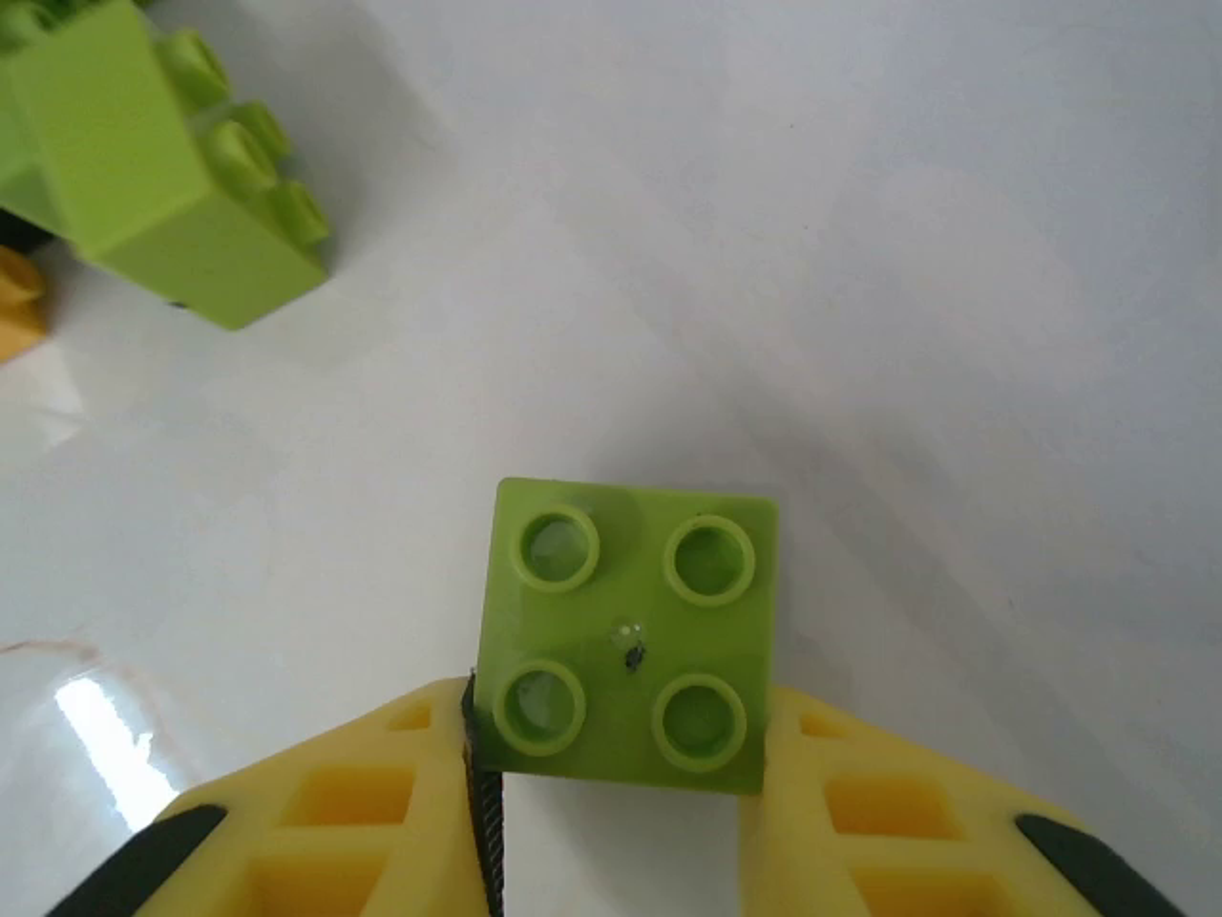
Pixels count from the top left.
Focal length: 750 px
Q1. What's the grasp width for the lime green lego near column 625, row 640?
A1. Around 31 millimeters.

